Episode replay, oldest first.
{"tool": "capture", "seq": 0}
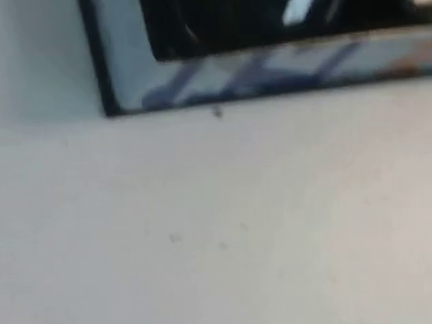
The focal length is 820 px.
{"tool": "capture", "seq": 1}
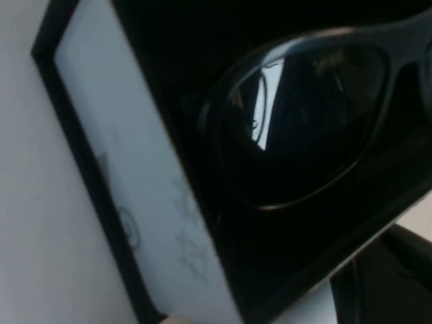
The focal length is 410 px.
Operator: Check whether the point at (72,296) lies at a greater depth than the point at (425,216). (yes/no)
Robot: no
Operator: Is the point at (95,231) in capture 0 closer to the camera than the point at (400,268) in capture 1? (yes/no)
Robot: no
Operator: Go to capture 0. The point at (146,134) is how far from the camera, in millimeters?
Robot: roughly 252mm
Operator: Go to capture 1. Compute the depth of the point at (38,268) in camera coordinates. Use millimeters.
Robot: roughly 93mm
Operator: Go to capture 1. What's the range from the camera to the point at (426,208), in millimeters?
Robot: roughly 167mm
